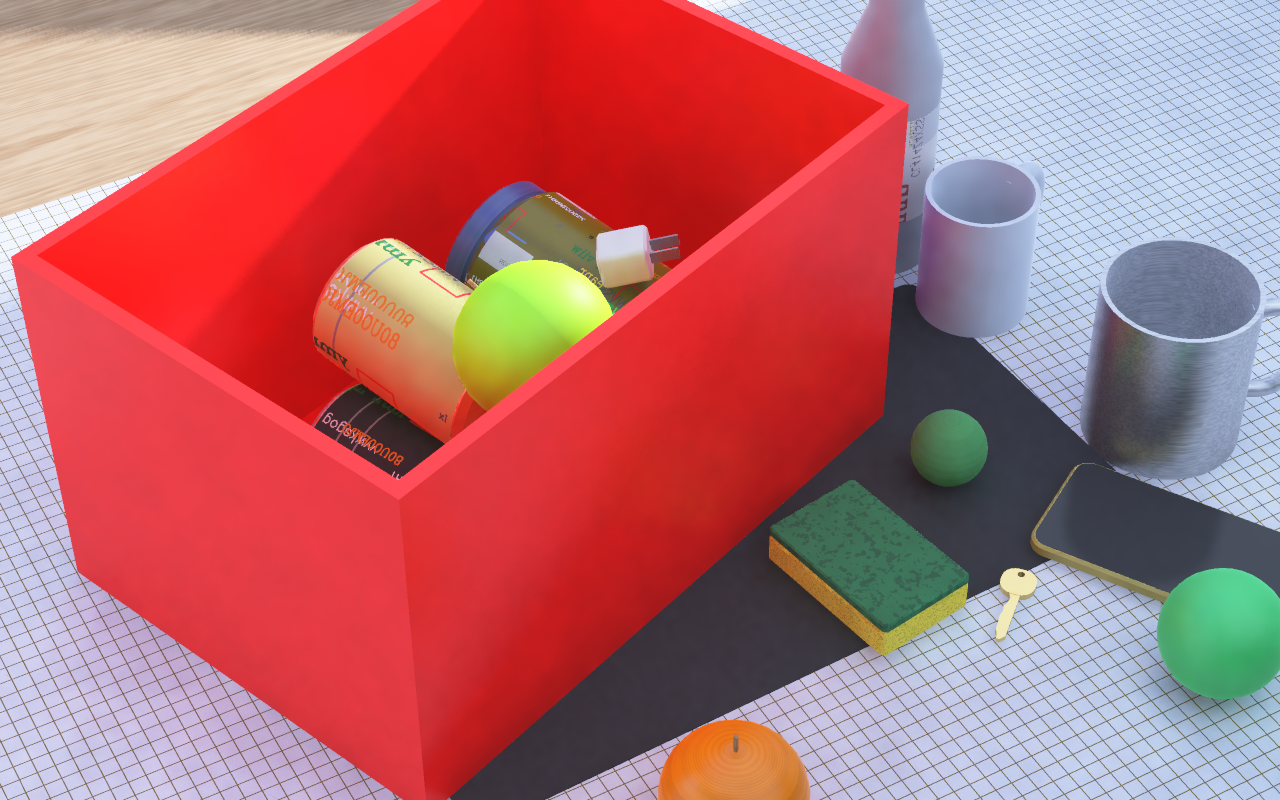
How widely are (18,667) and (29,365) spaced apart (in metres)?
0.239

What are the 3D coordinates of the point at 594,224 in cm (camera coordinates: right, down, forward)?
(-2.5, -9.5, 143.0)

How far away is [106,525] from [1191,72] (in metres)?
0.809

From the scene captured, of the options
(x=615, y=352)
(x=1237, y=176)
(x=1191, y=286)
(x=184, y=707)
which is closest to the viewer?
(x=615, y=352)

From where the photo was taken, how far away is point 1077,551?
142.1 centimetres

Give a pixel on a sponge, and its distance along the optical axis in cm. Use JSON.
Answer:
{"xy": [868, 566], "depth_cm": 139.0}

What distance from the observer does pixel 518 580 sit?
49.82 inches

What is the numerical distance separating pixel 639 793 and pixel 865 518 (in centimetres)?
20.8

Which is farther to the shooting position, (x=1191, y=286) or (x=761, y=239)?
(x=1191, y=286)

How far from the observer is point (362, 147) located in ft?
4.721

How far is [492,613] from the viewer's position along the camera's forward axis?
1260mm

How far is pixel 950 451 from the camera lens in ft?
4.725

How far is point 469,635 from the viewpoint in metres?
1.252

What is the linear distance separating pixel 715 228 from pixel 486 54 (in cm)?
16.4

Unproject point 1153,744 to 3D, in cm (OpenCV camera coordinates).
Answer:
(26.0, 17.4, 133.3)

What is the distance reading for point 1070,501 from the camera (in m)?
1.449

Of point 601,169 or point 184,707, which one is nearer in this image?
point 184,707

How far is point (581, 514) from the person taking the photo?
1.285 metres
